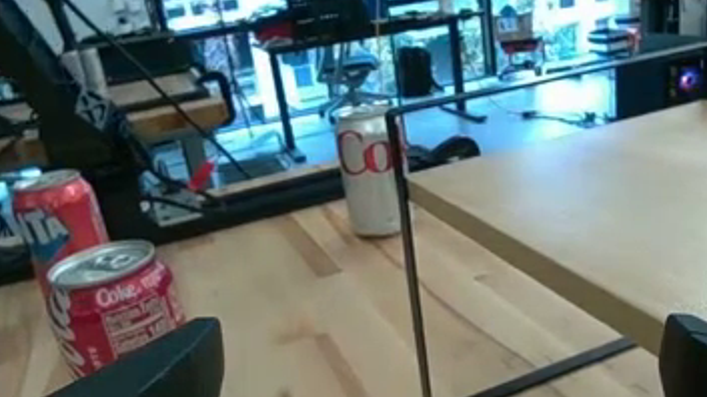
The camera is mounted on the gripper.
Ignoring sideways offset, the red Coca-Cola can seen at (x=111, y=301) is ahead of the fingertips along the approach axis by 9 inches.
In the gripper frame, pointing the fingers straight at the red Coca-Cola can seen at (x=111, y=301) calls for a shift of 7 inches left and 4 inches down.
